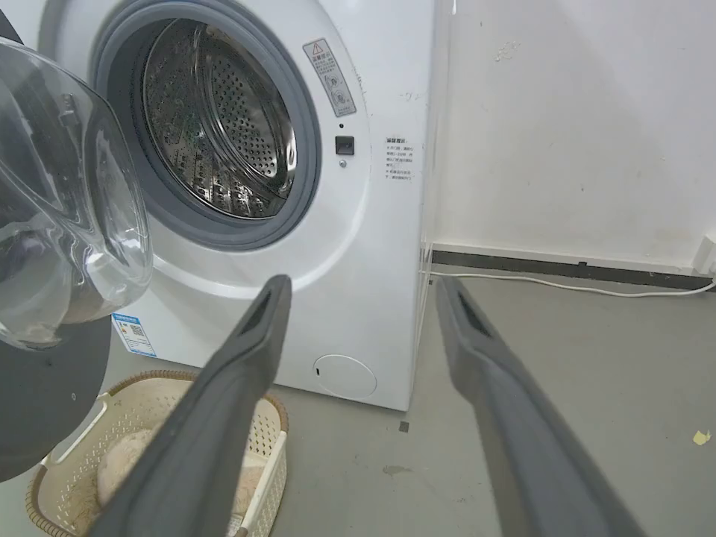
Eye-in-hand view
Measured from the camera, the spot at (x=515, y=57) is 0.771 m away.
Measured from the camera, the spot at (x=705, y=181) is 0.798 m away.
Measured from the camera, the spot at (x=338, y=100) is 0.408 m away.
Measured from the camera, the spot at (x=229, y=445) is 0.069 m away.
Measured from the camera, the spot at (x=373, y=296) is 0.520 m away.
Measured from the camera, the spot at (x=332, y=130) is 0.427 m away.
